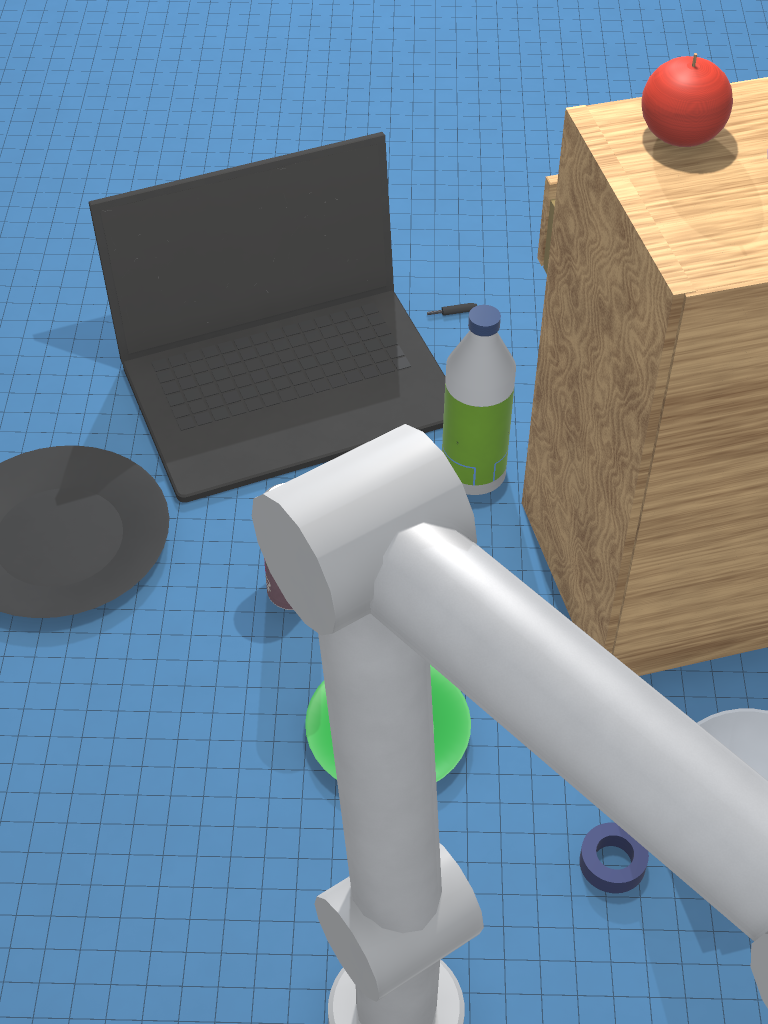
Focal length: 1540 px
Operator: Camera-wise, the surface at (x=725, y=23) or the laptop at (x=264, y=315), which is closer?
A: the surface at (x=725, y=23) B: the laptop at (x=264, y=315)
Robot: B
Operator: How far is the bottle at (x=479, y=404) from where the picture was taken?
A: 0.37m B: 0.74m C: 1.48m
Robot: C
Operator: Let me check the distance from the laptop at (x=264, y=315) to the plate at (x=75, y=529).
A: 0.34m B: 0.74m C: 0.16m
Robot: A
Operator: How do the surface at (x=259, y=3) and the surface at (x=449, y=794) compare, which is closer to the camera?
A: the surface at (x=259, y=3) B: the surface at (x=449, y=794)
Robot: B
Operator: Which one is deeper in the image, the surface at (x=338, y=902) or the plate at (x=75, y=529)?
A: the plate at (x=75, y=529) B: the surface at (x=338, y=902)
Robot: A
